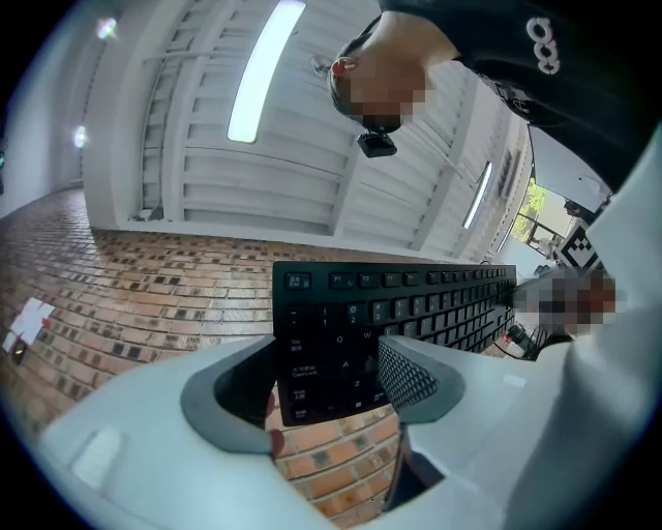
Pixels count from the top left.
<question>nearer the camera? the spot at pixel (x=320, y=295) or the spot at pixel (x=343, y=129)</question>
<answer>The spot at pixel (x=320, y=295)</answer>
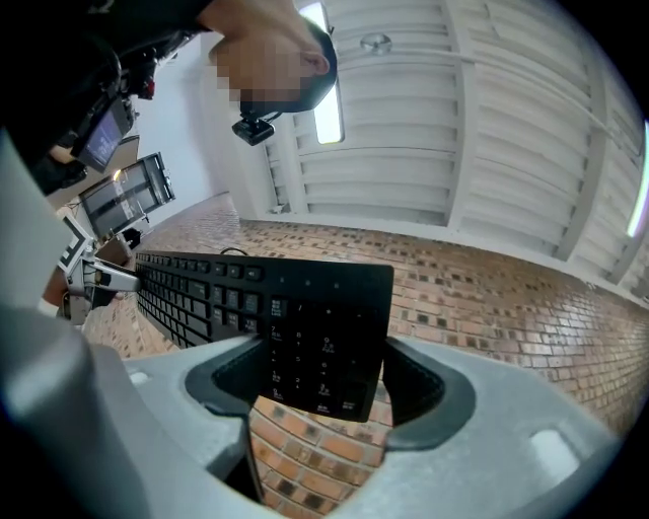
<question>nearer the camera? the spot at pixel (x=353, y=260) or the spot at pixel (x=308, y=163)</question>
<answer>The spot at pixel (x=353, y=260)</answer>
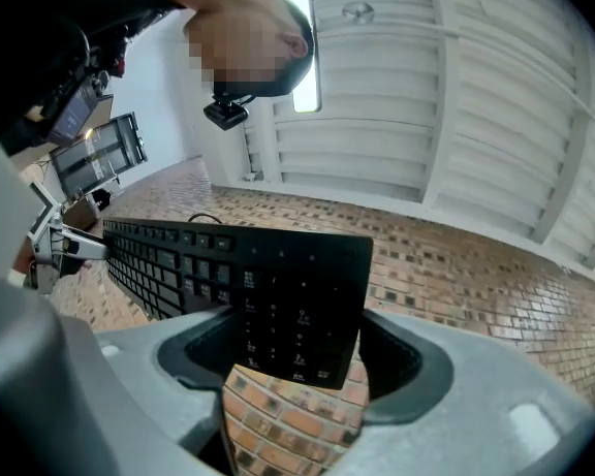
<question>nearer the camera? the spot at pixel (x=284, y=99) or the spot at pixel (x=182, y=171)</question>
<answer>The spot at pixel (x=284, y=99)</answer>
